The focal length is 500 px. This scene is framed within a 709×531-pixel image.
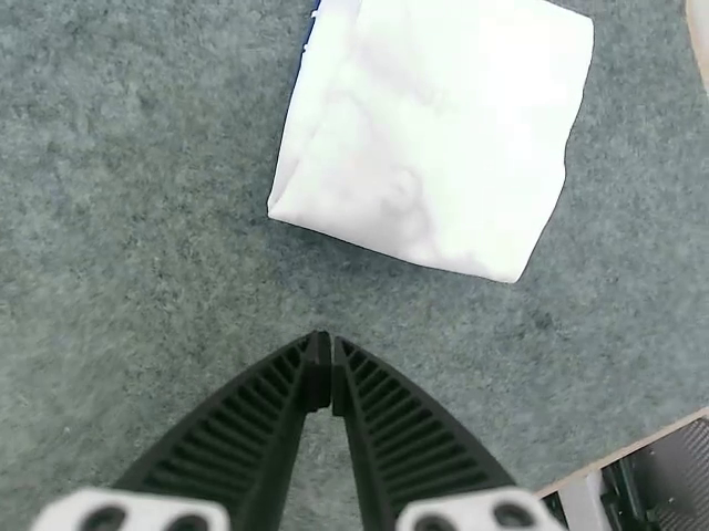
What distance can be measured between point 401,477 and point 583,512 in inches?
50.06

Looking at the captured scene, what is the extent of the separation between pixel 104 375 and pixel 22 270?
0.219 feet

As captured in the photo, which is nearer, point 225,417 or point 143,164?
point 225,417

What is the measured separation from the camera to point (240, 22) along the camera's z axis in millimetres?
287

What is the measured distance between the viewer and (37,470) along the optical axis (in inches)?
9.68

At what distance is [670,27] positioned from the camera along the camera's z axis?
36.2 cm

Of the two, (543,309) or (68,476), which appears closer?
(68,476)

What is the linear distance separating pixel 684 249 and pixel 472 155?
7.80 inches

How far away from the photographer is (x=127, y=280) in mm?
263

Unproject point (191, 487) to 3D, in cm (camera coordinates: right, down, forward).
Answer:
(-2.8, 3.5, 8.0)

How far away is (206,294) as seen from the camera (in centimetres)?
27.2

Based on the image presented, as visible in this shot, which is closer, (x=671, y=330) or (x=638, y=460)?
(x=671, y=330)

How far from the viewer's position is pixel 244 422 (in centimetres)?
9.7

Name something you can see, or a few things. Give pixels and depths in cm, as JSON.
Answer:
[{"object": "folded white shirt", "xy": [433, 133], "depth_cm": 25.1}]

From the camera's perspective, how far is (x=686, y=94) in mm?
361

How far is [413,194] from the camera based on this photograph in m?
0.249

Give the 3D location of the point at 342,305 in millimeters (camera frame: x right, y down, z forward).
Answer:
(-13, 23, 289)

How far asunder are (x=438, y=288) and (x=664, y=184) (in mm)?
185
